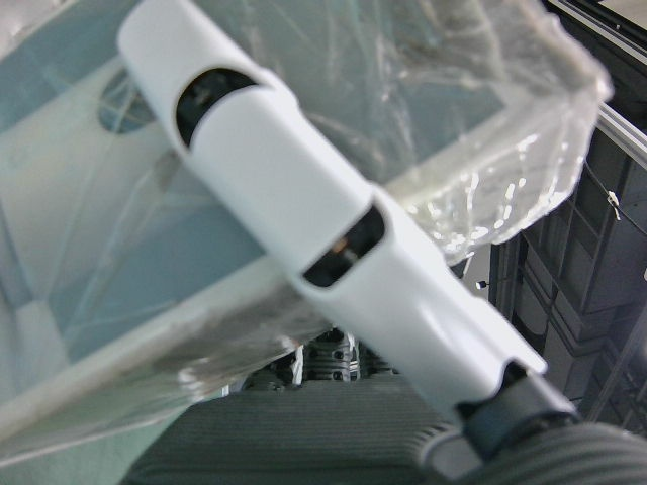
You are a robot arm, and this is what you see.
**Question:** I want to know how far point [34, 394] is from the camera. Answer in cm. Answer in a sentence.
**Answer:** The distance between the lens and point [34, 394] is 11.1 centimetres.

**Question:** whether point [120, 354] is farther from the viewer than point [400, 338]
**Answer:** yes

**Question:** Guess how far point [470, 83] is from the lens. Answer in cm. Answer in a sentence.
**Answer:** The distance between the lens and point [470, 83] is 9.8 centimetres.

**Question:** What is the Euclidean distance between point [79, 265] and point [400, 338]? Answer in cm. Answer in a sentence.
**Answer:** Measured in 3D, the distance from point [79, 265] to point [400, 338] is 8.3 centimetres.

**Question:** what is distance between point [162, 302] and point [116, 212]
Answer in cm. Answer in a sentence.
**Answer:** Point [162, 302] and point [116, 212] sit about 2.6 centimetres from each other.

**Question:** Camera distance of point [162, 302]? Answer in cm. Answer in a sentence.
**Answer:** As far as I can tell, point [162, 302] is 10.4 centimetres from the camera.

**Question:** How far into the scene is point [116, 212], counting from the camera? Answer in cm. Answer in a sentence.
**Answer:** Point [116, 212] lies at roughly 11.2 centimetres from the camera.

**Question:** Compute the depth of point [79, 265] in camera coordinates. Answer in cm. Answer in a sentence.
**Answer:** Along the camera's viewing axis, point [79, 265] is 11.5 centimetres out.

